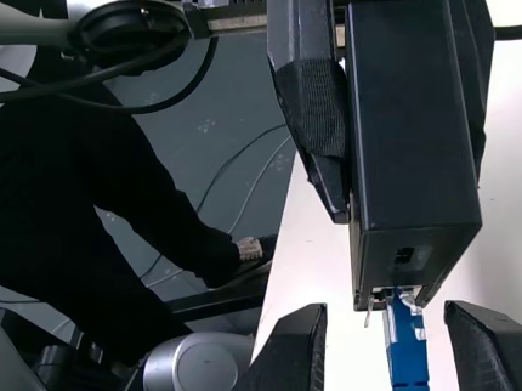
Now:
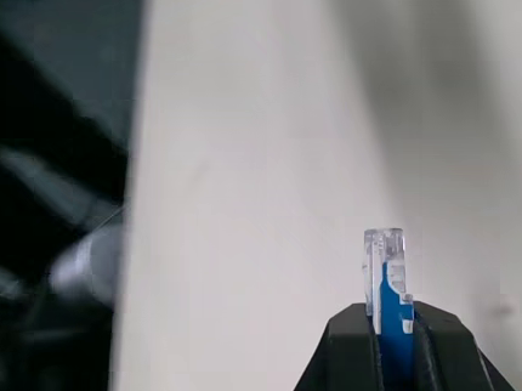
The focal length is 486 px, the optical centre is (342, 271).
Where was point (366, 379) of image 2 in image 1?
on the gripper
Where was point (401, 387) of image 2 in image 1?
on the gripper
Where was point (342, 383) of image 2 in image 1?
on the gripper
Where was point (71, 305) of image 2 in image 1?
out of view
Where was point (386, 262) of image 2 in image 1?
moved
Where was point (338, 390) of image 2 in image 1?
on the gripper
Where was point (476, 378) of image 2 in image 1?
on the gripper
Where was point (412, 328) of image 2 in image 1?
on the gripper
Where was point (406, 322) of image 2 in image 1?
on the gripper
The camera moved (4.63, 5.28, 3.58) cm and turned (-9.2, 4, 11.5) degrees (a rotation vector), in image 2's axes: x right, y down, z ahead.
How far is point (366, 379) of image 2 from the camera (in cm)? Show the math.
Match in image 1: it moves with the camera, so can't triangulate
Depth by eye ≈ 6.9 cm
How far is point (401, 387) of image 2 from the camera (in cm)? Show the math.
Match in image 1: it moves with the camera, so can't triangulate
Depth by eye ≈ 7.9 cm
